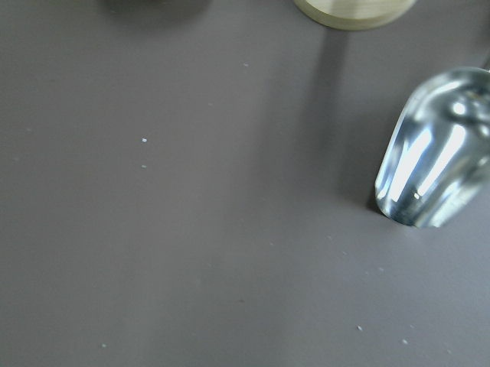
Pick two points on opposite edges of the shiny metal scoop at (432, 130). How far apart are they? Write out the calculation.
Actual size ≈ 13.2 cm
Edges: (432, 78), (432, 225)
Apparent size = 225 - 78 = 147 px
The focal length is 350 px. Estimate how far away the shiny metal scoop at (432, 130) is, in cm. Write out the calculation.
Depth = focal length × actual size / apparent size = 350 × 13.2 / 147 = 31.4 cm
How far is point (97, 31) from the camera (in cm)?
39.6
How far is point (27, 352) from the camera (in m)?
0.326
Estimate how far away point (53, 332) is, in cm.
32.9
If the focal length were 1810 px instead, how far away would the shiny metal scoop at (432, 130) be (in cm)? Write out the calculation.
Depth = focal length × actual size / apparent size = 1810 × 13.2 / 147 = 162.5 cm
